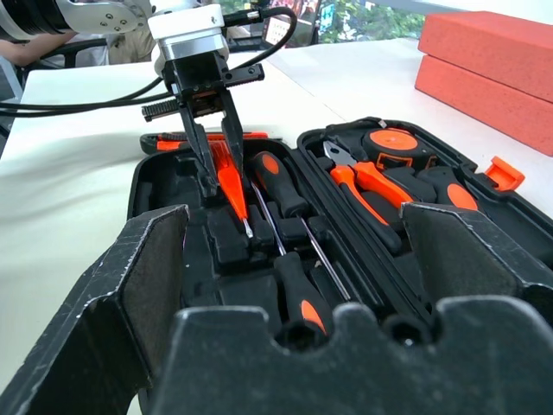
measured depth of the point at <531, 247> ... 24 cm.
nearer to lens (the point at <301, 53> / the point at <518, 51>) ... The point at <518, 51>.
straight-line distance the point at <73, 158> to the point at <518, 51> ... 50 cm.
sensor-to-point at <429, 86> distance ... 51 cm.
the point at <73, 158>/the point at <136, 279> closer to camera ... The point at <136, 279>.
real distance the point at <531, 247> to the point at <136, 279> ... 28 cm.
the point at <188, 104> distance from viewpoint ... 28 cm.
